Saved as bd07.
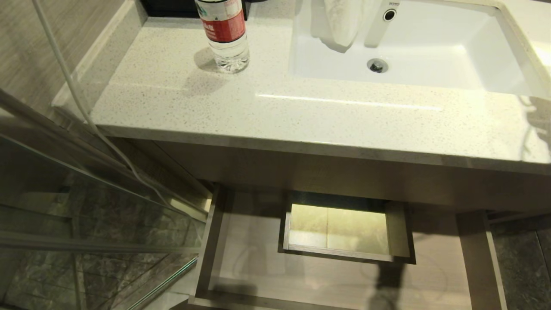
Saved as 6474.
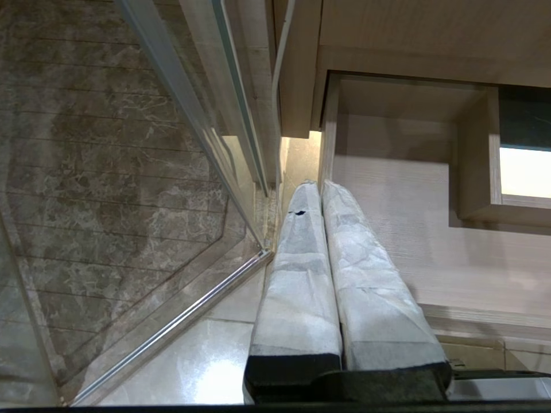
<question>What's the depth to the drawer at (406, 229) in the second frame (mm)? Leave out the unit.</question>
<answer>669</answer>
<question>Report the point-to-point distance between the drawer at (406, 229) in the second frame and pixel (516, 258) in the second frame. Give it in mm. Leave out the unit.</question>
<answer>202</answer>
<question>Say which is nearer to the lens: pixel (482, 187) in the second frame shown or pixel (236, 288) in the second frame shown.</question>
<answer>pixel (482, 187) in the second frame shown</answer>
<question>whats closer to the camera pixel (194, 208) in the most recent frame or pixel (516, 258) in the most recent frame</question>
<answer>pixel (516, 258) in the most recent frame</answer>
